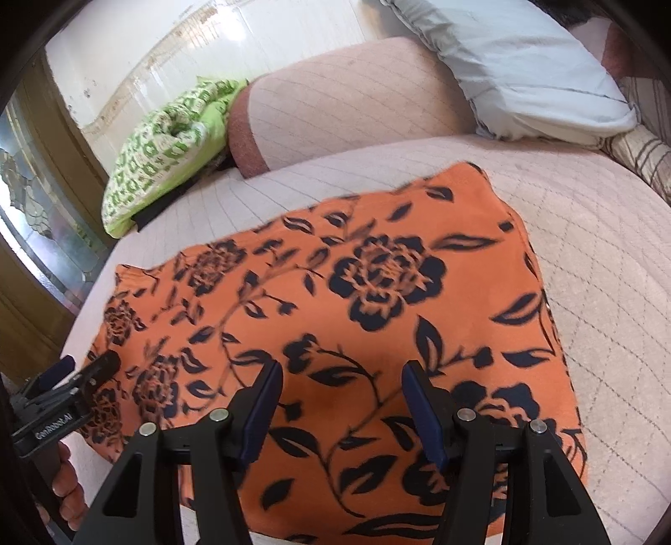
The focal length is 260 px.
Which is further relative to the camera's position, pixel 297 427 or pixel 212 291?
pixel 212 291

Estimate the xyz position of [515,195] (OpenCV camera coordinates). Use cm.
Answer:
(18.7, -10.5, 21.2)

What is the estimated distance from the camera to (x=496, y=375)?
10.1 centimetres

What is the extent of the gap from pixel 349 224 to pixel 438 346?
0.408 ft

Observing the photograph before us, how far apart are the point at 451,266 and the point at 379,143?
1.227 ft

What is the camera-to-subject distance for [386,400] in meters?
0.13

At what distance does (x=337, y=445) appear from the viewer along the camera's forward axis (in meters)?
0.12

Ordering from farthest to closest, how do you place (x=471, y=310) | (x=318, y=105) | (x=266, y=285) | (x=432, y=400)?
(x=318, y=105) → (x=266, y=285) → (x=471, y=310) → (x=432, y=400)

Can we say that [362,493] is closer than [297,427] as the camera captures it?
Yes

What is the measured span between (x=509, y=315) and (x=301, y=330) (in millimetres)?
125

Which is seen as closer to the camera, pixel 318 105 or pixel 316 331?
pixel 316 331

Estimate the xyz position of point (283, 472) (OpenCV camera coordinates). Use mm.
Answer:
(-30, 94, 111)

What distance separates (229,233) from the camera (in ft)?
1.10

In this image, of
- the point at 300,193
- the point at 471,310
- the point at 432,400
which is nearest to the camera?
the point at 432,400

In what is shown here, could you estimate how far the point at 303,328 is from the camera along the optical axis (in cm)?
16.6

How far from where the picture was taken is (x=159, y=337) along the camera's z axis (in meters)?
0.20

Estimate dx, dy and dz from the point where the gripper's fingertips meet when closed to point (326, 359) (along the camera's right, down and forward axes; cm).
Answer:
(-0.8, 0.1, 2.0)

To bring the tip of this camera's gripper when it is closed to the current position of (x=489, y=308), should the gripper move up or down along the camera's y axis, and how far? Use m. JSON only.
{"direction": "up", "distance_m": 0.030}

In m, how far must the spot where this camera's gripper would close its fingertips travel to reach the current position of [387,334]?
0.03

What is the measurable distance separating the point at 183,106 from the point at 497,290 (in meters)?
0.70

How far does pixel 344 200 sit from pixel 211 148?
41.8 centimetres

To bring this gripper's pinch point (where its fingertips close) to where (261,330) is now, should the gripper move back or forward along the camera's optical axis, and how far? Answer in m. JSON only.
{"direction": "forward", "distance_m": 0.043}

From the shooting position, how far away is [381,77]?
0.33 meters

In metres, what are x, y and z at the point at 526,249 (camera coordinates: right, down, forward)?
(0.119, -0.029, 0.130)

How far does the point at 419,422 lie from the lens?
0.09 m

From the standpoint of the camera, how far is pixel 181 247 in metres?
0.38

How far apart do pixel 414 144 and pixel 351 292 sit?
0.32 metres
